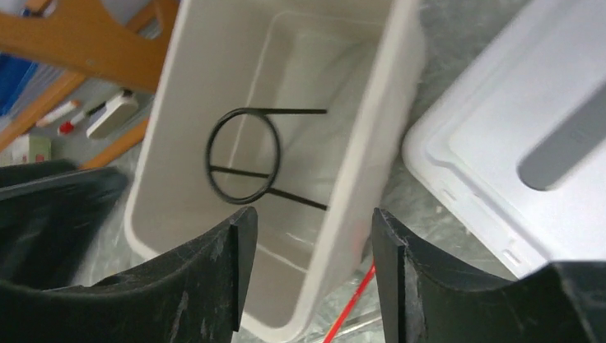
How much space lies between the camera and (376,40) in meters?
0.371

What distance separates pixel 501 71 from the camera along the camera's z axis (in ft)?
0.993

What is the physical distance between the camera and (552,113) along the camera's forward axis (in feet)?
0.918

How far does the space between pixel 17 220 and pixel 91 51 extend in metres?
0.301

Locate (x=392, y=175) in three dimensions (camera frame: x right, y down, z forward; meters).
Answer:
(0.092, 0.004, 0.364)

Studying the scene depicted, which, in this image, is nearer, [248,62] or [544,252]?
[544,252]

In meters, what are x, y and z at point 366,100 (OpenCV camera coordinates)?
(0.041, -0.045, 0.227)

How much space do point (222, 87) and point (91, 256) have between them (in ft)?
1.443

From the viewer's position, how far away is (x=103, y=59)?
1.302 feet

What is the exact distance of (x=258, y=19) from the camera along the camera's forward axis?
0.386m

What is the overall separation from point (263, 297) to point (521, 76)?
0.944ft

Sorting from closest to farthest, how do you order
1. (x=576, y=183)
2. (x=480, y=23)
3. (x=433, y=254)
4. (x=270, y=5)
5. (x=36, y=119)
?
(x=433, y=254) → (x=576, y=183) → (x=480, y=23) → (x=270, y=5) → (x=36, y=119)

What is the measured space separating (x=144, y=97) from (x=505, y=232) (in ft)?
1.728

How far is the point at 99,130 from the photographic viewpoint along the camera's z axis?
1.900ft

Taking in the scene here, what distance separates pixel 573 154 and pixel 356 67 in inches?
8.76

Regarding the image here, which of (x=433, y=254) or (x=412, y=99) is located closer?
(x=433, y=254)

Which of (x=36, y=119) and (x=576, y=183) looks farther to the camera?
(x=36, y=119)

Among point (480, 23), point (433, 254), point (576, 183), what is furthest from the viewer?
point (480, 23)

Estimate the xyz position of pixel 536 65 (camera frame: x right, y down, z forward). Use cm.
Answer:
(19.8, -9.0, 28.8)

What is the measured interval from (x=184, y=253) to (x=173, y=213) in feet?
0.966

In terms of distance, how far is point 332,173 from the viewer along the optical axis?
398 mm

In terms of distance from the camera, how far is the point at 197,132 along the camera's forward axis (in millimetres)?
371

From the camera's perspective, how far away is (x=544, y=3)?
287 mm
